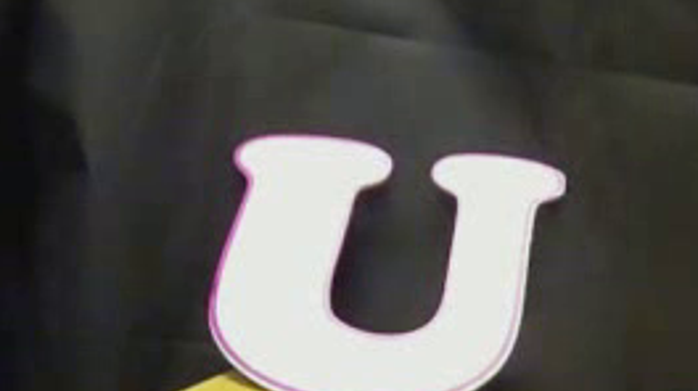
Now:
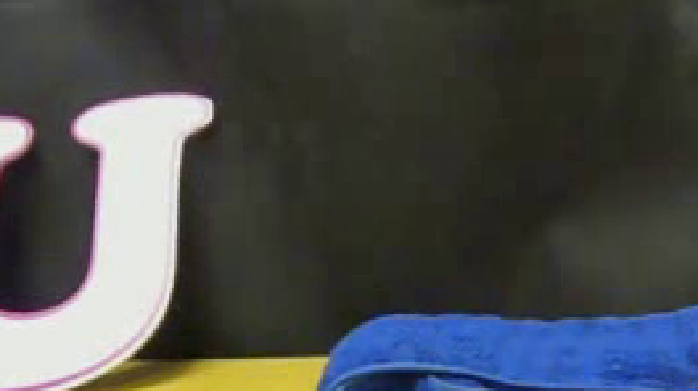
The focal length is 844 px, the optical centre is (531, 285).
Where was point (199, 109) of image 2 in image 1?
[553, 181]
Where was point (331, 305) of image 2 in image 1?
[628, 377]
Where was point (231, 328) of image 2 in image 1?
[547, 383]
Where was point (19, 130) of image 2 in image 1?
[380, 161]
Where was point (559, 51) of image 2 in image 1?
out of view
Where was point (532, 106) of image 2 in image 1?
out of view
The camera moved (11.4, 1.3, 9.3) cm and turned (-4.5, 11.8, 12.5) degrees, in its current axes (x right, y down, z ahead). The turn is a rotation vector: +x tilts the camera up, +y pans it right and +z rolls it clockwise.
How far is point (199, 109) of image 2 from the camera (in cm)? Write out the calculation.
In image 1: (553, 181)
Lens distortion: too large to triangulate
Depth by eye ~ 63.6 cm
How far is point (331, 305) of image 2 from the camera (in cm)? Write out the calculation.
In image 1: (628, 377)
Lens distortion: too large to triangulate
Depth by eye ~ 67.7 cm
